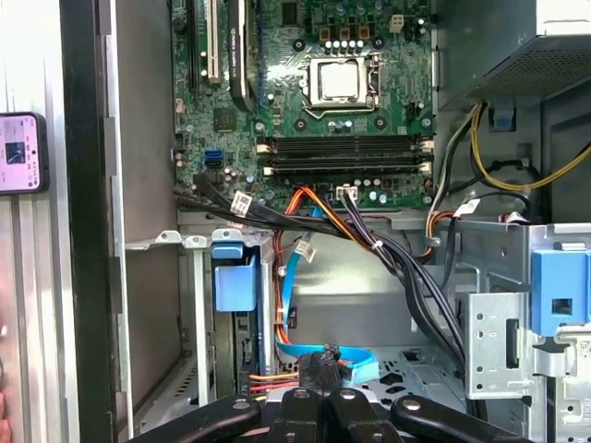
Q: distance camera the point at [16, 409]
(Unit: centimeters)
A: 38.0cm
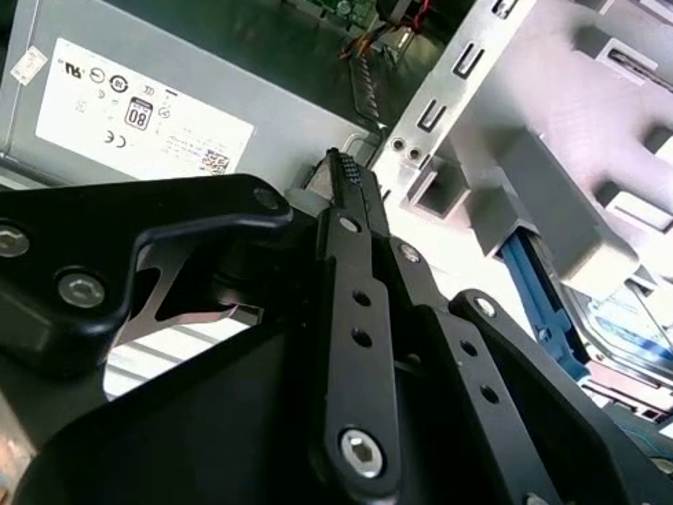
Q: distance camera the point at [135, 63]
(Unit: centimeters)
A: 19.1cm
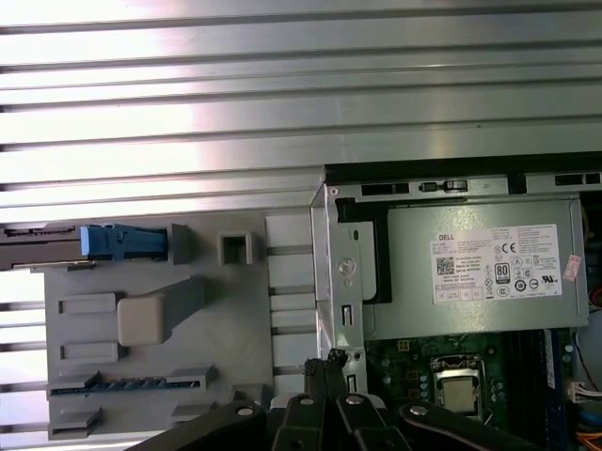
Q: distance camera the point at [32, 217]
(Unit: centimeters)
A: 36.9cm
